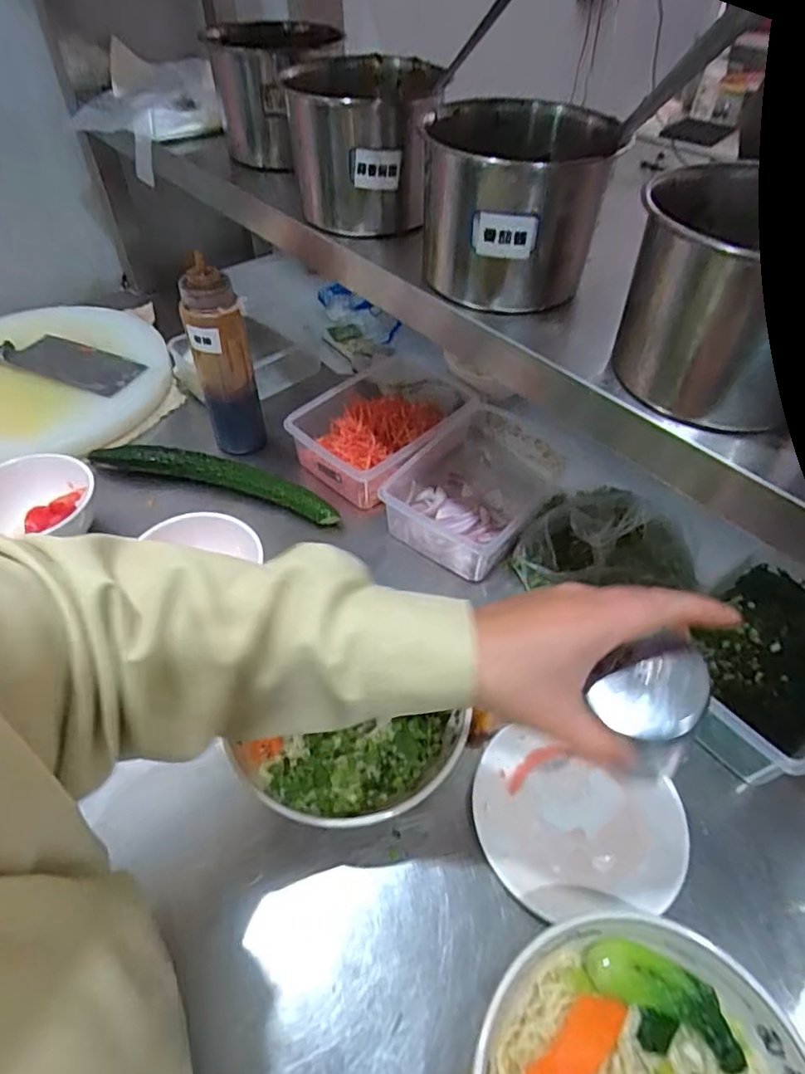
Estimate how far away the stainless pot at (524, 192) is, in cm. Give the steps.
Endpoints: (524, 98), (524, 314)
Actual span ≈ 17.4 cm
Span in the image = 314 - 98 = 216 px
Focal length ≈ 590 px
Depth = focal length * actual span / span in the image = 590 * 17.4 / 216 = 47.5 cm
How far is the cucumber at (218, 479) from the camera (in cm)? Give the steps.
Endpoints: (92, 451), (340, 518)
Actual span ≈ 32.5 cm
Span in the image = sqrt((340 - 92)^2 + (518 - 451)^2) = 257 px
Depth = focal length * actual span / span in the image = 590 * 32.5 / 257 = 74.6 cm
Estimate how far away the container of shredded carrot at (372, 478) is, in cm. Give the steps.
Endpoints: (415, 364), (314, 479)
Actual span ≈ 20.2 cm
Span in the image = sqrt((415 - 314)^2 + (479 - 364)^2) = 153 px
Depth = focal length * actual span / span in the image = 590 * 20.2 / 153 = 77.9 cm
